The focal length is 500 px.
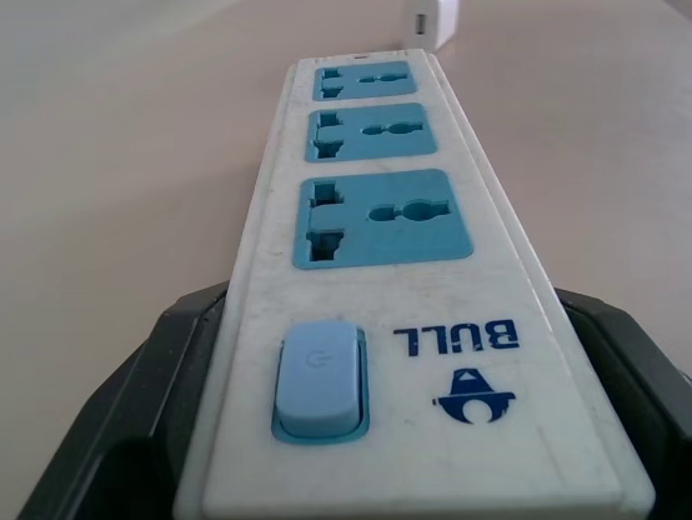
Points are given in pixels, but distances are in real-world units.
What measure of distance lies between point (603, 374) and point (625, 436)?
0.01 m

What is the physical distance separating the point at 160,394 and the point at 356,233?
0.05 meters

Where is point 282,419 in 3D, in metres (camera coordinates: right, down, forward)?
(-0.008, 0.020, 0.062)

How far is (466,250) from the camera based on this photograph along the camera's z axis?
0.292ft

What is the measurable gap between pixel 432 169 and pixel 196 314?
64 mm

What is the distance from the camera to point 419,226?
0.10m

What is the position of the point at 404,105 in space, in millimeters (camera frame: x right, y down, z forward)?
(17, -45, 145)

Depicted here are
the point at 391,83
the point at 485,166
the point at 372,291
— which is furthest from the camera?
the point at 391,83

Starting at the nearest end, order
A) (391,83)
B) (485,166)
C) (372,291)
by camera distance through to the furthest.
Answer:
1. (372,291)
2. (485,166)
3. (391,83)

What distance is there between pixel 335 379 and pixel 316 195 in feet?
0.18

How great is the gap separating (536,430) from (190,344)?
0.158 ft

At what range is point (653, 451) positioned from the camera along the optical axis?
0.06 m

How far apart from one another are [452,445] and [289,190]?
6.8cm

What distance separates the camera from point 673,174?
0.646ft

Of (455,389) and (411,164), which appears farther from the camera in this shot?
(411,164)

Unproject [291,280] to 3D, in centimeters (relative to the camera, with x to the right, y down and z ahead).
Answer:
(-0.9, 0.4, 8.5)

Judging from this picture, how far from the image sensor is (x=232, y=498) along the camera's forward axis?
5.8 cm

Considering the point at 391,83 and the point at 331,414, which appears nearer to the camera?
the point at 331,414

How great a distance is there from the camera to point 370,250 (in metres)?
0.09

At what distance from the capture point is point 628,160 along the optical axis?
8.12 inches

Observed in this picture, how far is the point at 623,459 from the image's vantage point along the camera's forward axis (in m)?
0.06

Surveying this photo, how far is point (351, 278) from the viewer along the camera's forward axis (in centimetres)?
8.5

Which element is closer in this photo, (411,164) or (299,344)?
(299,344)
